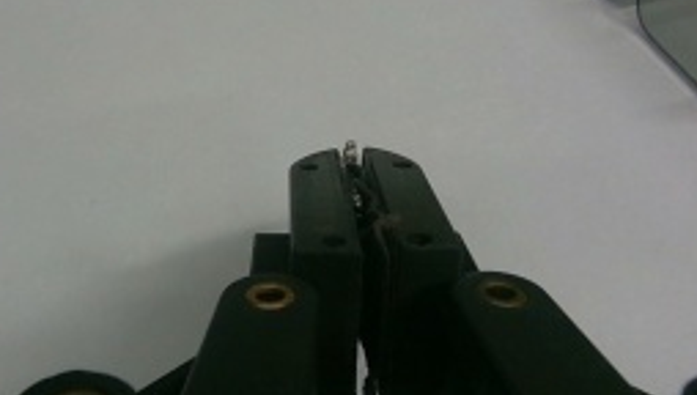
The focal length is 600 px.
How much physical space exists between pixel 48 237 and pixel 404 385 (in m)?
0.11

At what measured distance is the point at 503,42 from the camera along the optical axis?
0.21m

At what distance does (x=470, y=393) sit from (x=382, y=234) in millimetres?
23

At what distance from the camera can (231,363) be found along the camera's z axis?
0.197 ft

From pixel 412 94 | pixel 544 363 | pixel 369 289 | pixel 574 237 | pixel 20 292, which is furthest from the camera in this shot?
pixel 412 94

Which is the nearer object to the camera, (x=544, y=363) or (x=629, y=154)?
(x=544, y=363)

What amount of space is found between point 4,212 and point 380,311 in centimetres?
12.5

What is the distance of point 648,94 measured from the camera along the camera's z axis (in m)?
0.21

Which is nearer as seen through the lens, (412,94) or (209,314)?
(209,314)

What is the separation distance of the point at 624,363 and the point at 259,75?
133mm

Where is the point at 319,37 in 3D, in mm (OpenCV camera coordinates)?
(-10, -56, 206)

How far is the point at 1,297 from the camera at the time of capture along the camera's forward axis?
0.14 m

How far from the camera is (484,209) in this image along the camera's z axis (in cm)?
17.6

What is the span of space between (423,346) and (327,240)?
0.062ft

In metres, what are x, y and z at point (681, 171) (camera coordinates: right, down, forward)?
(0.102, -0.008, 0.194)

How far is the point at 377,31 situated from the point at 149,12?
81 millimetres

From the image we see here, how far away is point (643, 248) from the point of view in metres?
0.18

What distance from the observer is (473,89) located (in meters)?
0.20

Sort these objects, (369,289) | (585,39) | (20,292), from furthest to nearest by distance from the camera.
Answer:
(585,39) > (20,292) > (369,289)

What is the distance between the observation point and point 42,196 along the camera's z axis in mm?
160

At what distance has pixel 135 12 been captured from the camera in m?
0.20

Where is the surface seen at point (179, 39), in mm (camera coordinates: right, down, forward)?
(-58, -54, 198)

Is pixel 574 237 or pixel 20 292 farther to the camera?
pixel 574 237
